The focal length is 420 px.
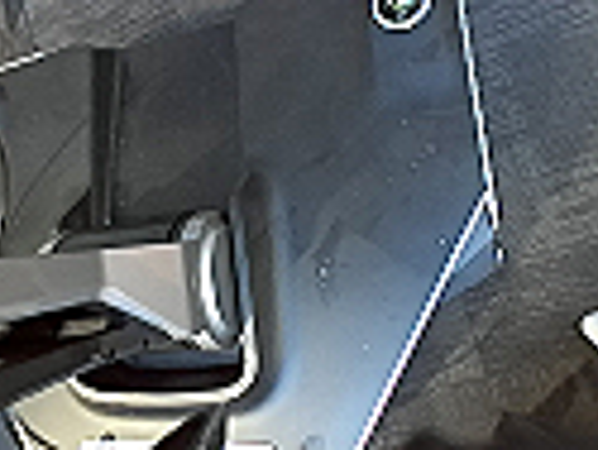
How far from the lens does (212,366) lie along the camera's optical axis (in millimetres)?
423

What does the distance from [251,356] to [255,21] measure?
34.8cm

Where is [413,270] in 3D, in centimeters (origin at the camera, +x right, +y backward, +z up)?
(10.4, -38.0, -4.1)

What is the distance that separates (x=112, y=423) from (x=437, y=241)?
0.38m

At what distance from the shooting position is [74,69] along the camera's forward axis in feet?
1.66

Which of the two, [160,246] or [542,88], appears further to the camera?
[542,88]

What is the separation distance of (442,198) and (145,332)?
0.896ft

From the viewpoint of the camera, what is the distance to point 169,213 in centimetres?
47.4

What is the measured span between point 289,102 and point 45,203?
1.027 feet

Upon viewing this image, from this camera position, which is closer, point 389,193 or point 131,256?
point 131,256

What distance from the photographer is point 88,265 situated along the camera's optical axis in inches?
9.61

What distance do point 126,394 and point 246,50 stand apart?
0.38 metres

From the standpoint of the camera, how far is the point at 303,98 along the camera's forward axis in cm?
42.5

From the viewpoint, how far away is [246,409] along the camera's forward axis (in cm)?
39.6

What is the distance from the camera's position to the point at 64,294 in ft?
0.74

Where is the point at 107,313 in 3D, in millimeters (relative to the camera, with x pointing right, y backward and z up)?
(-129, -278, -60)

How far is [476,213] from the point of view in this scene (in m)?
0.37

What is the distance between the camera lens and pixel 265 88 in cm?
43.7

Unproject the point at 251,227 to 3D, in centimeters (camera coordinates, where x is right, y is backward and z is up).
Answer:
(-4.8, -42.0, -0.2)

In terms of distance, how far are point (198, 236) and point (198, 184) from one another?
139 mm
